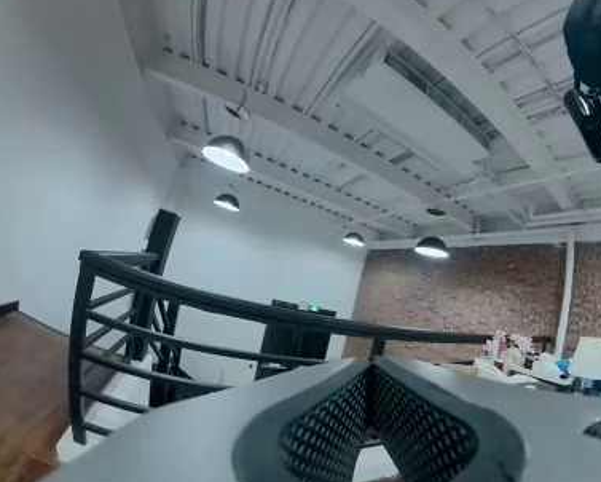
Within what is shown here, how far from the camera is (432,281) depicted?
4820 mm

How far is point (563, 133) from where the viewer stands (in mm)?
1345

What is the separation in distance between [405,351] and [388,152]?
436.5 centimetres

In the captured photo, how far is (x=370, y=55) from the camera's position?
5.631ft

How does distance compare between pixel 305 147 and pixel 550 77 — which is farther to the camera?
pixel 305 147

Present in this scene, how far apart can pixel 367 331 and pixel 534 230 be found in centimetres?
386.9

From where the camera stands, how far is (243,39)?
1998mm

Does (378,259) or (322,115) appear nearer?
(322,115)

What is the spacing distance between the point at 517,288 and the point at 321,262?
473.0cm

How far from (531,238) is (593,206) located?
1187mm

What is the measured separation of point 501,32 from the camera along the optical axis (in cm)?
95.4

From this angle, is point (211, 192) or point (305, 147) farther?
point (211, 192)

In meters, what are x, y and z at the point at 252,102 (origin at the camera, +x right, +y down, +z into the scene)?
(-0.629, -1.585, 2.683)

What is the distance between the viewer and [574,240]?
2.102m

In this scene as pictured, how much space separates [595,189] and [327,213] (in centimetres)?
593.5

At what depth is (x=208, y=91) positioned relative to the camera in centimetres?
253.8

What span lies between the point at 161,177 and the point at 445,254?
5.155 metres

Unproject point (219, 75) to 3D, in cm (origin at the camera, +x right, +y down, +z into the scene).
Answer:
(-104.9, -186.9, 255.9)

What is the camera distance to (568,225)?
2208 mm

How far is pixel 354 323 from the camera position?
125.2 cm

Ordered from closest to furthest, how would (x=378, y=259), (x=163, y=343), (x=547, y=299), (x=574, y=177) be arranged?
(x=163, y=343)
(x=574, y=177)
(x=547, y=299)
(x=378, y=259)

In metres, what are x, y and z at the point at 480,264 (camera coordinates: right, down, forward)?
(3.445, 0.498, 3.802)

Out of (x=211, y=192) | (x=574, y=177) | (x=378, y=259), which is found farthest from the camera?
(x=378, y=259)
